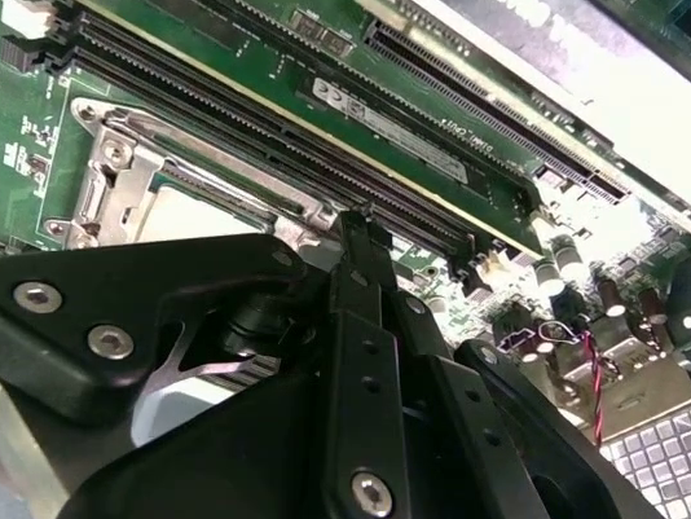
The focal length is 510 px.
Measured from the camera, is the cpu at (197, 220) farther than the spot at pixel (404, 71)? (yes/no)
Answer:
Yes
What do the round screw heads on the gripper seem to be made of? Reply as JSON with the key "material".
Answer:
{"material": "metal"}
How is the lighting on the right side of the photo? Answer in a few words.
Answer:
Very bright, with washed-out glare
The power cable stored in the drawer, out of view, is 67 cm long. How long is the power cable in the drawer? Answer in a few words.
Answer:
67 cm
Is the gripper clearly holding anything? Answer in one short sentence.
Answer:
No, it isn't clearly holding anything, though its tips are right by the green circuit board.
